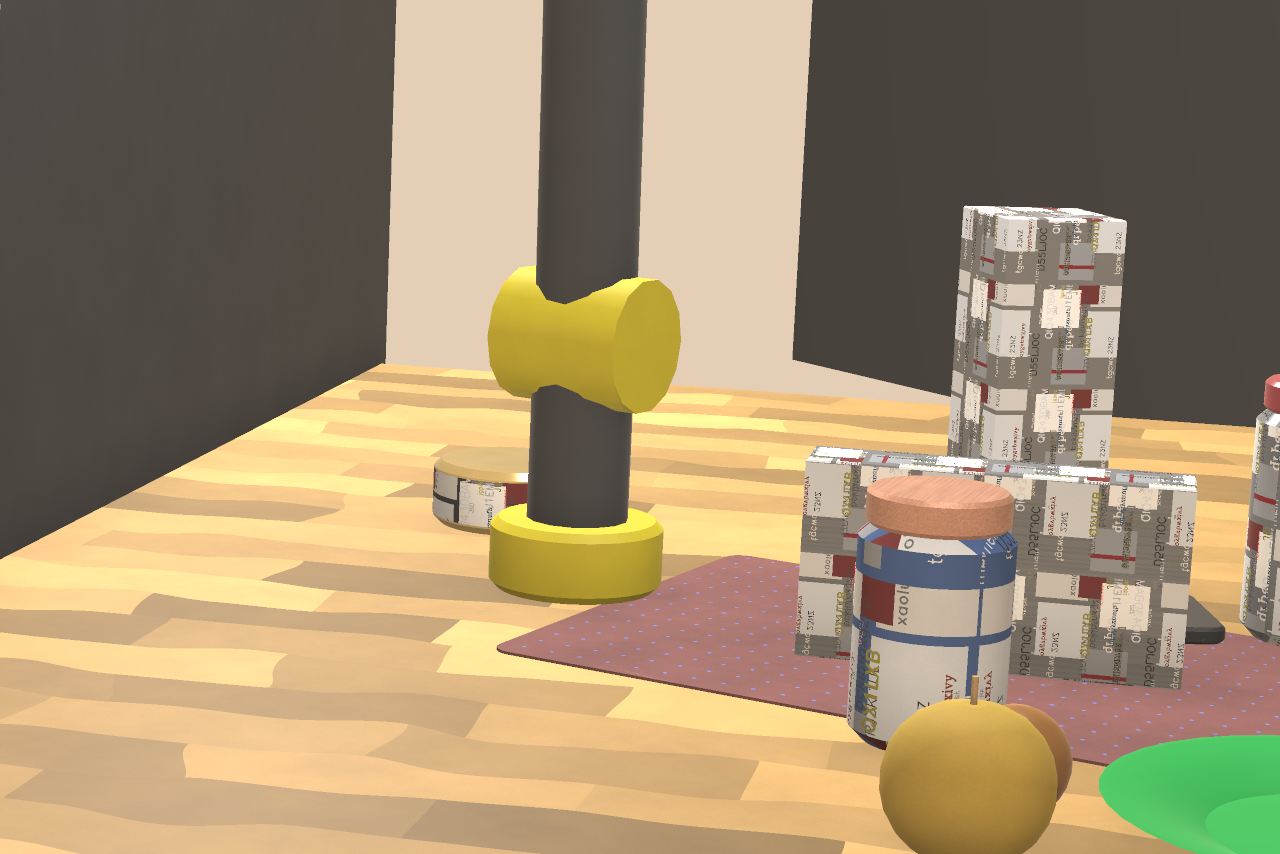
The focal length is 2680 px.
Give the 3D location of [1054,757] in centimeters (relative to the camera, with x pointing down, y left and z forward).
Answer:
(12.2, -15.3, 98.6)

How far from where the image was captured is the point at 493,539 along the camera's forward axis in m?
1.318

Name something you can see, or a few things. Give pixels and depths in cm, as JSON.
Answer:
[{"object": "box", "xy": [1036, 335], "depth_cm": 145.3}]

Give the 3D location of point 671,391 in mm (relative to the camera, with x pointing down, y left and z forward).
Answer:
(-26, -23, 1964)

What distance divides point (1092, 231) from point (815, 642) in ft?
1.148

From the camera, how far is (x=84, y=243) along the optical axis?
1.421m

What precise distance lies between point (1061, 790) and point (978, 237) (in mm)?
544

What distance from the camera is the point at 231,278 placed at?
1.666 m

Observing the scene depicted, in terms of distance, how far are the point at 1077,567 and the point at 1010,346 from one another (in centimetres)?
28.0

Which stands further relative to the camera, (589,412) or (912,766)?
(589,412)

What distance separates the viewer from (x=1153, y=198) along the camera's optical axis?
589.4 cm

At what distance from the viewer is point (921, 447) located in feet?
5.840

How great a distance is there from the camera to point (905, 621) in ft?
3.478

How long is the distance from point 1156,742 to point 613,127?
39.1cm

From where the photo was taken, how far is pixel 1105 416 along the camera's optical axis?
1.472m

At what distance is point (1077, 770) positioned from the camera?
1069 mm

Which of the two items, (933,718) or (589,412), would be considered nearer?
(933,718)

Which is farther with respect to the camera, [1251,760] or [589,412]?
[589,412]
